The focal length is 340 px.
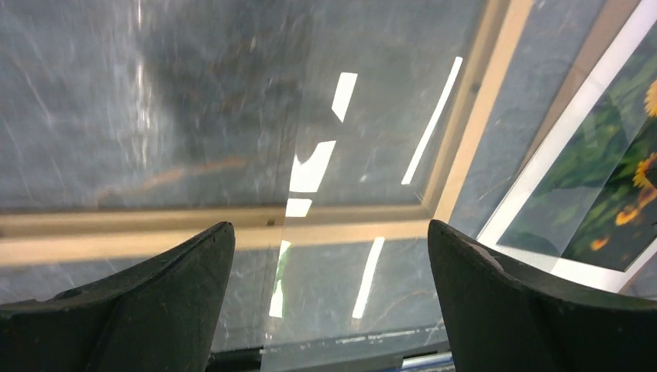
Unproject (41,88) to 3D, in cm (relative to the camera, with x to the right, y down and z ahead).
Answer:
(-12.9, -4.3, 14.6)

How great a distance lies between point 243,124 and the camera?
18.2cm

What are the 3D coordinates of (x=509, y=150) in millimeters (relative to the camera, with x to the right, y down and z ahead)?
(133, -28, 253)

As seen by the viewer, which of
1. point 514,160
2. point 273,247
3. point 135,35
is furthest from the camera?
point 514,160

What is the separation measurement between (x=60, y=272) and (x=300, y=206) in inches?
5.61

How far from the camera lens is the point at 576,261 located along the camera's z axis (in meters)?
0.366

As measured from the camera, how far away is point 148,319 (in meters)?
0.080

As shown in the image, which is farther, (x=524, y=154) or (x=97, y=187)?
(x=524, y=154)

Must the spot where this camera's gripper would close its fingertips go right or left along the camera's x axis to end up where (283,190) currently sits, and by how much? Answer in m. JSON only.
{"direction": "left", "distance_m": 0.030}

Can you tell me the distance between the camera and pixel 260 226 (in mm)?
208

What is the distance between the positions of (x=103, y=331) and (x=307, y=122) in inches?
5.79

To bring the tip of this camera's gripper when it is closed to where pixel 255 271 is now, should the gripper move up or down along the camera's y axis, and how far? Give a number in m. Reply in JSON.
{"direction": "down", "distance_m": 0.041}

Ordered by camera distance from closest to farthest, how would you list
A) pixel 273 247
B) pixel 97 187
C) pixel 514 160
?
pixel 97 187 < pixel 273 247 < pixel 514 160

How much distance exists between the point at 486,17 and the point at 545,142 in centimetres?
11.9

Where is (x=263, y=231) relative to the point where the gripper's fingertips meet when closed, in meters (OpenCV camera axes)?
(-0.042, 0.009, 0.059)

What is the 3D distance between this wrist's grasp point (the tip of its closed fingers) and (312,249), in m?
0.096

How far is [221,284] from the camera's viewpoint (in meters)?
0.130

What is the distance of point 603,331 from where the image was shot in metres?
0.052

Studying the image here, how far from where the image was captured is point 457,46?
0.198 meters

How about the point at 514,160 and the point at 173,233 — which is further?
the point at 514,160

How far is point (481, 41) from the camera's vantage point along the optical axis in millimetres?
202

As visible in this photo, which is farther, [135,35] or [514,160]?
[514,160]

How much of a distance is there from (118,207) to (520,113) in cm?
26.6

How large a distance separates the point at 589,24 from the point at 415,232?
0.183 m

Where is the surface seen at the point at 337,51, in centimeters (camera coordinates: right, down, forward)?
(0.2, -7.2, 17.8)

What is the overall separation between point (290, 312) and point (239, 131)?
0.155 meters

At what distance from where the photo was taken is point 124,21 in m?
0.144
